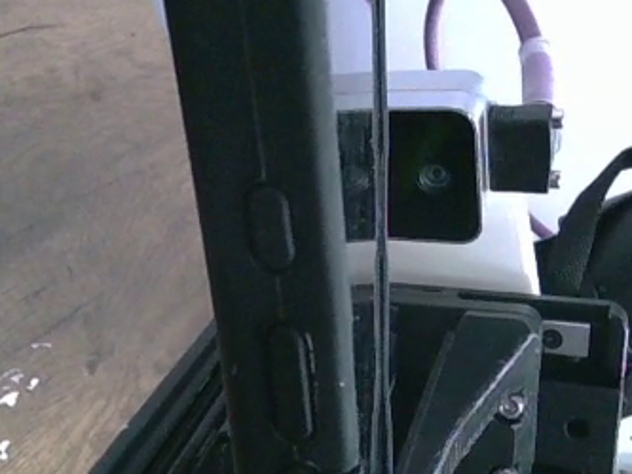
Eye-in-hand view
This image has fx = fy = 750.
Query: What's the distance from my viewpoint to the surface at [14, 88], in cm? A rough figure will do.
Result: 47 centimetres
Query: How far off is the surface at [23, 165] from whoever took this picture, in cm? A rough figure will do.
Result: 46 centimetres
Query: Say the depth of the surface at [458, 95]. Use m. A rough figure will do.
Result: 0.19 metres
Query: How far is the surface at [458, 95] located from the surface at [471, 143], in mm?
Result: 12 millimetres
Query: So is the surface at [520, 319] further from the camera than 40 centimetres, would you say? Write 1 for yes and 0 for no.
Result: 0
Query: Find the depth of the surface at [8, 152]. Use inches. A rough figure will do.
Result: 18 inches
